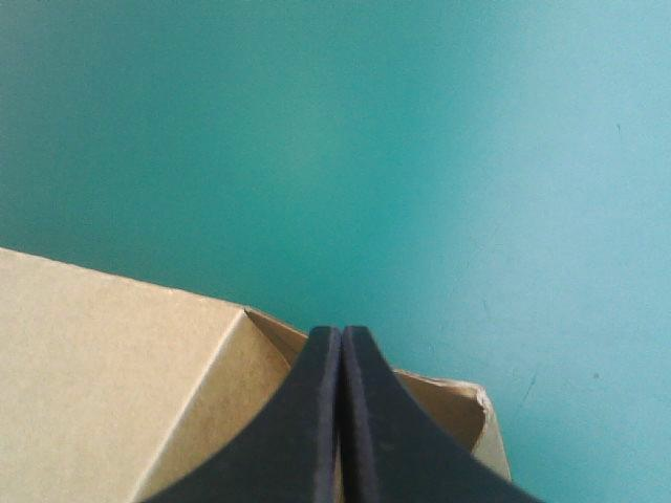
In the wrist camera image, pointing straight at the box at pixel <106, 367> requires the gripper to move down.
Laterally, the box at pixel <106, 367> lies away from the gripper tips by 96 mm to the left.
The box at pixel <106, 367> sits 216 mm from the camera.
